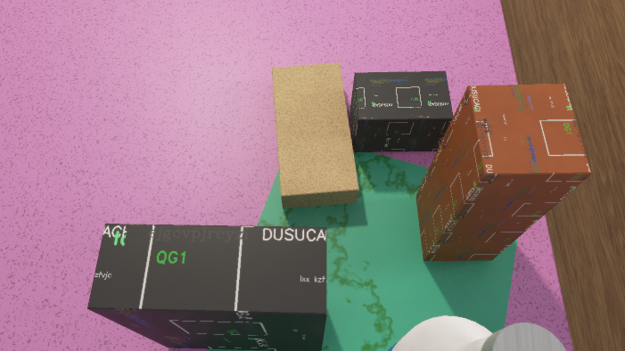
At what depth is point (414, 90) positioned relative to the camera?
53.6 cm

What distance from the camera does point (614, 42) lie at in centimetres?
93.6

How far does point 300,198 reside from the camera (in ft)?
1.74

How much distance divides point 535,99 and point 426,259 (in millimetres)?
216

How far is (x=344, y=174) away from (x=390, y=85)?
4.27 inches

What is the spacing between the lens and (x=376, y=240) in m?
0.54

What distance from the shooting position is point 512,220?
0.42 m

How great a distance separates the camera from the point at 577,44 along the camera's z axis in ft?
3.50

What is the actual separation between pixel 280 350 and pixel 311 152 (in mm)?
205

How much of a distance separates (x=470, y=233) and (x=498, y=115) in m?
0.13

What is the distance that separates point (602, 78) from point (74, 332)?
0.99 meters

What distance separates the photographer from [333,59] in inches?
25.37

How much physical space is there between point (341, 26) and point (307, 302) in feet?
1.50

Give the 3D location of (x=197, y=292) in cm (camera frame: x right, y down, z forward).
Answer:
(-7.3, 7.4, 31.4)

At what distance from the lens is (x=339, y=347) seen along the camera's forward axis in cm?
49.1

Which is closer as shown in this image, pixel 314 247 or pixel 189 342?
pixel 314 247

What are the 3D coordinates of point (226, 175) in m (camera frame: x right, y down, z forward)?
(-0.100, -0.001, 0.572)

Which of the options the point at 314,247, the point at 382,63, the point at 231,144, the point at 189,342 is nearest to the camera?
the point at 314,247

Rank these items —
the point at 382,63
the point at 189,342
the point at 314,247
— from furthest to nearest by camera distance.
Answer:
the point at 382,63 > the point at 189,342 > the point at 314,247

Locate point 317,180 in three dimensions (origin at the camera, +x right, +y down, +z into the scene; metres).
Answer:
(0.005, 0.005, 0.529)

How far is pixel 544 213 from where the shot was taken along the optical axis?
1.335ft

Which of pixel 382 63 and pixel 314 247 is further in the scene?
pixel 382 63
